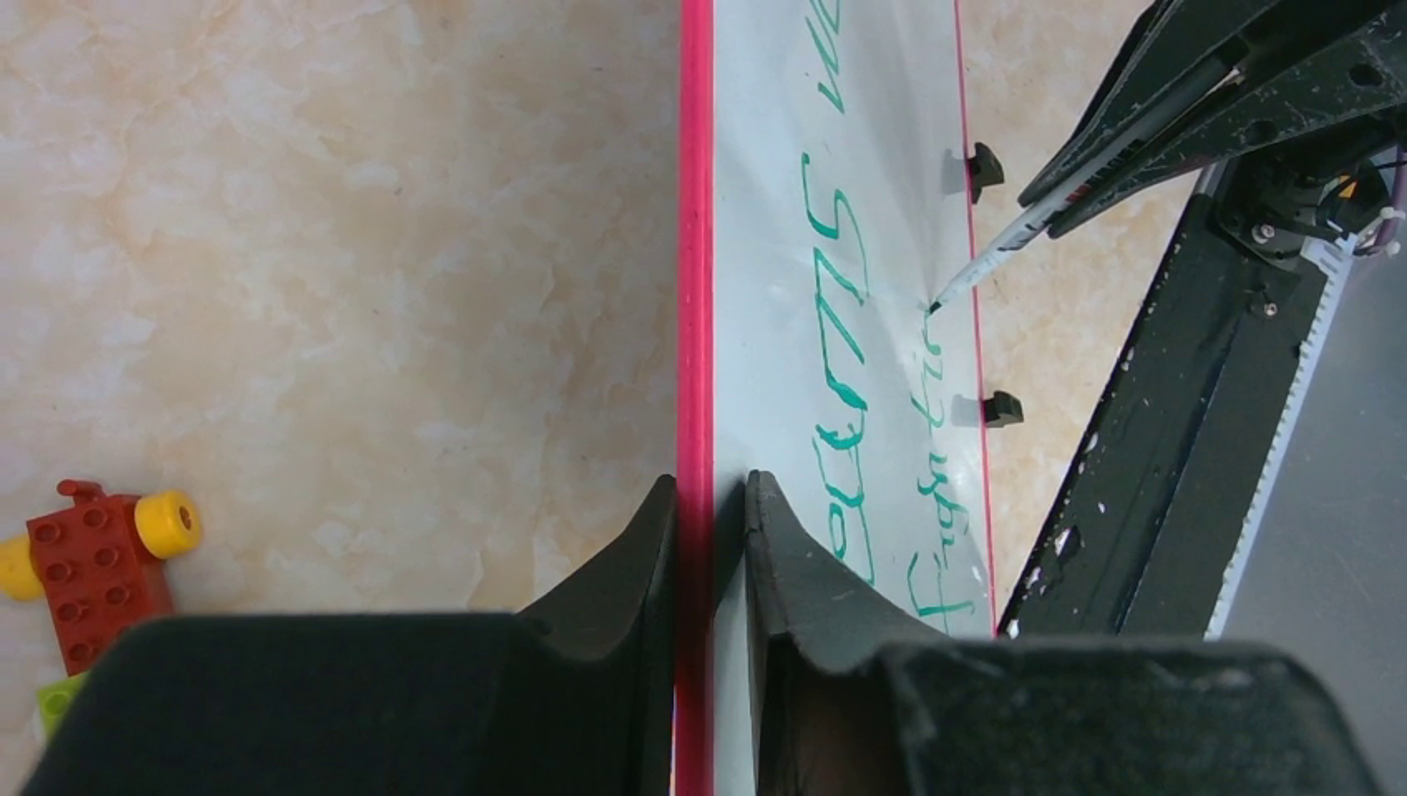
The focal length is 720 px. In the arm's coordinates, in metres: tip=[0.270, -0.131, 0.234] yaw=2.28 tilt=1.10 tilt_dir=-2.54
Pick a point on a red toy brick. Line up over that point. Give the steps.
Red toy brick: at (90, 556)
Where the gripper would land: (716, 491)
Gap right in the picture ≈ -0.213 m
Gap up in the picture ≈ -0.015 m
Picture right, in the arm's axes = (cos(yaw), sin(yaw)) = (cos(2.28), sin(2.28)) = (-0.651, 0.759)
Picture up, in the arm's axes = (-sin(yaw), cos(yaw)) = (-0.759, -0.651)
Move = gap right · picture right + gap up · picture up = -0.213 · (-0.651, 0.759) + (-0.015) · (-0.759, -0.651) = (0.150, -0.152) m
New position = tip + move = (0.270, -0.131) + (0.150, -0.152) = (0.420, -0.283) m
Length of the move = √(0.150² + (-0.152)²) = 0.214 m
Lined up already (within 0.02 m)? 0.214 ≥ 0.02, so no
